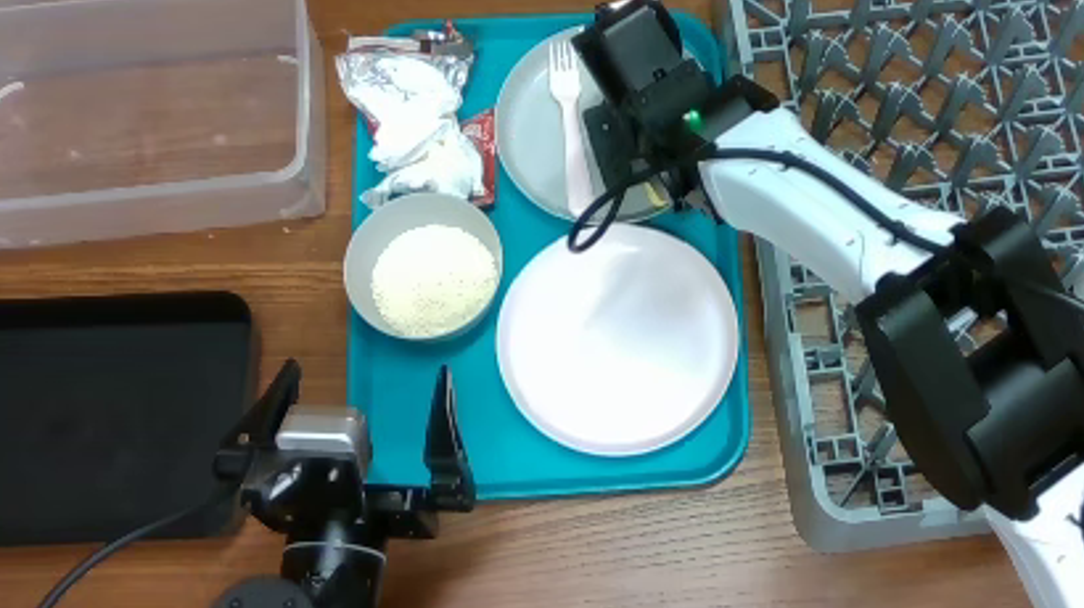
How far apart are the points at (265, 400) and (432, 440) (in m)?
0.111
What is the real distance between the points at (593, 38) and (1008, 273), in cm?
33.5
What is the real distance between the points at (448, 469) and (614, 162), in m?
0.292
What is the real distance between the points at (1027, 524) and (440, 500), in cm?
34.7
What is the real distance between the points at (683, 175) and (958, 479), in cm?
25.4
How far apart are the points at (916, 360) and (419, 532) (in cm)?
33.6
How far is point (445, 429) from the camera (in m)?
0.713
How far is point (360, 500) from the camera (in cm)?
68.7
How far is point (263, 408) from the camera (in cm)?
72.6
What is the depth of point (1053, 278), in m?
0.572
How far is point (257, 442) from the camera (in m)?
0.716
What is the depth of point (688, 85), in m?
0.774
